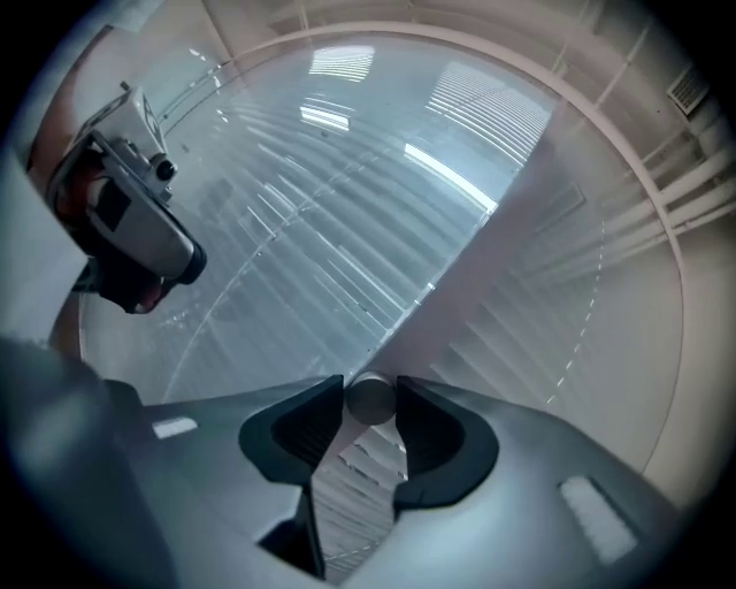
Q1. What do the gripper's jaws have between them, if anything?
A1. A round grey metallic end

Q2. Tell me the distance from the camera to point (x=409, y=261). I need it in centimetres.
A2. 15.0 cm.

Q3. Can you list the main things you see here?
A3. Gripper jaws, round clear surface, grey-and-black device, light reflections

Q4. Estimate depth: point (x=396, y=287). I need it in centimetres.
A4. 14.7 cm.

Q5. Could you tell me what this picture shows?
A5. A fisheye view shows dark gripper jaws around a round metallic end, in front of a large round see-through surface with bright reflections and a grey-and-black device at the left.

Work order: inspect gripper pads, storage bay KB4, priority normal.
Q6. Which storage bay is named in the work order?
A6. KB4

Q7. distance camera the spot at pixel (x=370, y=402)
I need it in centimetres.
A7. 9.5 cm.

